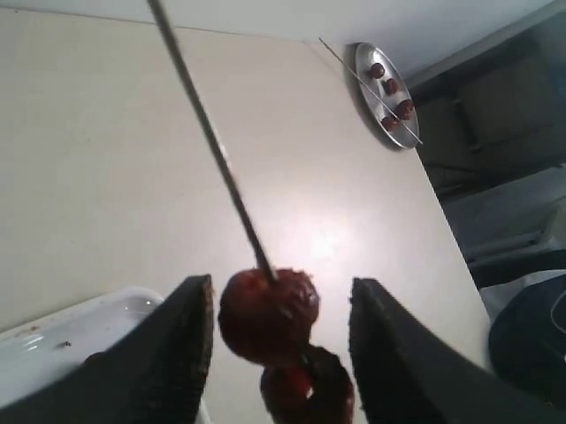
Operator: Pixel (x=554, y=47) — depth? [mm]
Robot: Around 2842 mm
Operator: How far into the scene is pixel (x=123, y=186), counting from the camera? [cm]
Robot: Around 32.6 cm
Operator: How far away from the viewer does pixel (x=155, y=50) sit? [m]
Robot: Around 0.398 m
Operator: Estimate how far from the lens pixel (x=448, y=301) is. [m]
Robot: Around 0.702 m
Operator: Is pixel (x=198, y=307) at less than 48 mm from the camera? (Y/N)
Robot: N
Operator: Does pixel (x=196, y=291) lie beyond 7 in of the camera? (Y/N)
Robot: N
